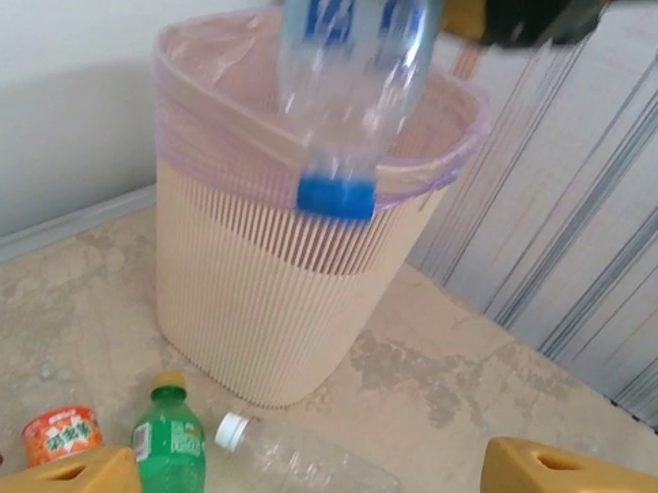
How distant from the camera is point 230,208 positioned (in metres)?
0.388

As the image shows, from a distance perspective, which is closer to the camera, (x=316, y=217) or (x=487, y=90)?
(x=316, y=217)

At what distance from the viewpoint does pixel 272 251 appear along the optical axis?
393mm

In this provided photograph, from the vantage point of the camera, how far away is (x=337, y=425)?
536 millimetres

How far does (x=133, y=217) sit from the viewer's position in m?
0.692

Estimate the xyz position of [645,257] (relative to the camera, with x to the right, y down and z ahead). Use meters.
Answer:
(0.388, 0.014, 0.667)

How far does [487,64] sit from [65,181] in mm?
578

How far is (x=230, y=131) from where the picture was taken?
0.346m

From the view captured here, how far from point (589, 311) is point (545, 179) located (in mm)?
190

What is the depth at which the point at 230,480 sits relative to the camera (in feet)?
1.500

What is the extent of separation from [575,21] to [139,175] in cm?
71.4

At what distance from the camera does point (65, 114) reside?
2.136ft

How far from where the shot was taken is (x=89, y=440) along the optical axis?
39.2 cm

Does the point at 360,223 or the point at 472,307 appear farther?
the point at 472,307

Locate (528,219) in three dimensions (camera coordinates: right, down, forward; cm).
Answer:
(27.1, -3.6, 73.7)

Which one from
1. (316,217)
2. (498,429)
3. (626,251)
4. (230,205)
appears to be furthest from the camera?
(626,251)

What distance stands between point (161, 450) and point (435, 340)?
1.274 ft

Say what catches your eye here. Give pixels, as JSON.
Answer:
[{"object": "clear blue-labelled plastic bottle", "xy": [351, 64]}]
